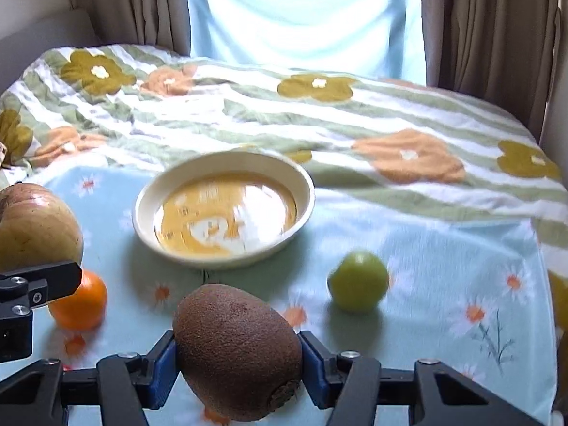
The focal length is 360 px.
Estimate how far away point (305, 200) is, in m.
0.376
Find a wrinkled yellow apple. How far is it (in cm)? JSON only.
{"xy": [25, 226], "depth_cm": 15.4}
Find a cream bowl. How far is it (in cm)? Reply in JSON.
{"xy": [275, 167], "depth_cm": 43.3}
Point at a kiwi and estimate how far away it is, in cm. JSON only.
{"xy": [237, 351], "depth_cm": 11.5}
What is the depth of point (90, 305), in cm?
30.3
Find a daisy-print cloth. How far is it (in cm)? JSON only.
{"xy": [467, 301], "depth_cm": 29.2}
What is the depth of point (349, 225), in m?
0.383
